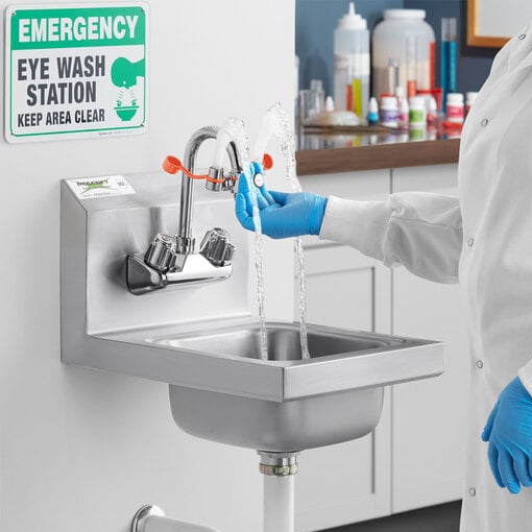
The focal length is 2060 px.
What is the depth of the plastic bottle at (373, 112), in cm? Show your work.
Opposite edges: (372, 96), (373, 125)
True size ≈ 7.2 cm
Size in the image = √((373 - 372)² + (125 - 96)²) = 29 px
Distance from the camera = focal length · true size / size in the image = 2060 · 7.2 / 29 = 511.4 cm
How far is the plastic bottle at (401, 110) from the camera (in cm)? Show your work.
Opposite edges: (400, 86), (404, 128)
True size ≈ 10.9 cm
Size in the image = √((404 - 400)² + (128 - 86)²) = 42 px
Distance from the camera = focal length · true size / size in the image = 2060 · 10.9 / 42 = 534.6 cm
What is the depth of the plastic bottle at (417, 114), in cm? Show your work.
Opposite edges: (417, 95), (417, 129)
True size ≈ 8.6 cm
Size in the image = 129 - 95 = 34 px
Distance from the camera = focal length · true size / size in the image = 2060 · 8.6 / 34 = 521.1 cm
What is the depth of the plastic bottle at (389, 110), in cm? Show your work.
Opposite edges: (389, 95), (388, 127)
True size ≈ 8.2 cm
Size in the image = √((389 - 388)² + (127 - 95)²) = 32 px
Distance from the camera = focal length · true size / size in the image = 2060 · 8.2 / 32 = 527.9 cm
